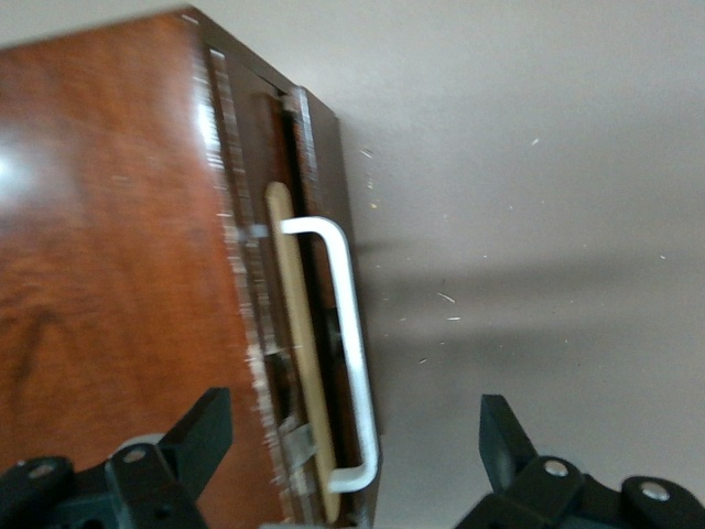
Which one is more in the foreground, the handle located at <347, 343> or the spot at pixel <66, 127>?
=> It's the spot at pixel <66, 127>.
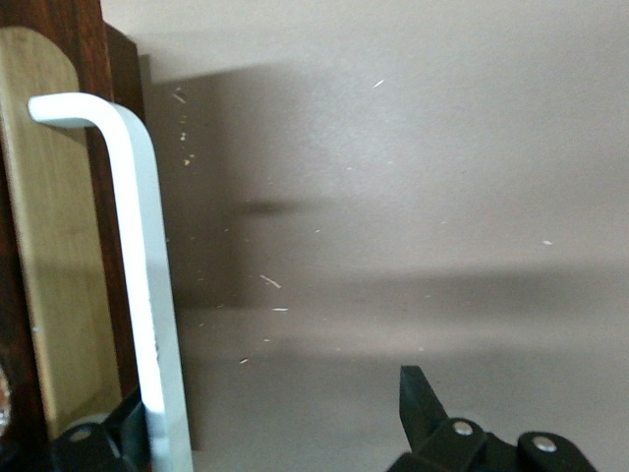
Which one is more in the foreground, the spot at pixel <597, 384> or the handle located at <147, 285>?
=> It's the handle located at <147, 285>.
